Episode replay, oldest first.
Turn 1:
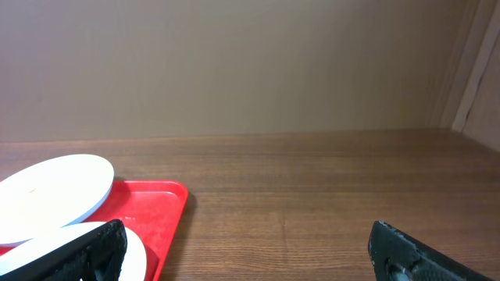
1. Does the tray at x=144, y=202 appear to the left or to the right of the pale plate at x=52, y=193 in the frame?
right
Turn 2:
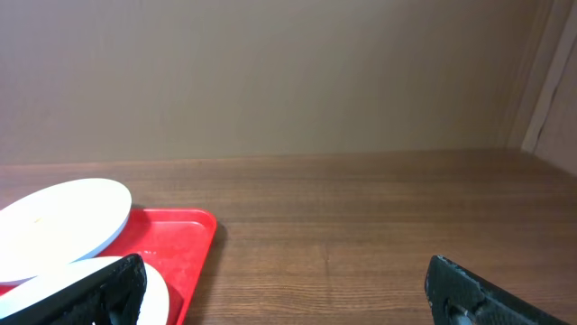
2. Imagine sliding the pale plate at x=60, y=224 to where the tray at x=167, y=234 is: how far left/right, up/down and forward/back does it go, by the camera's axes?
right by 15.0 centimeters, down by 1.2 centimeters, back by 0.4 centimeters
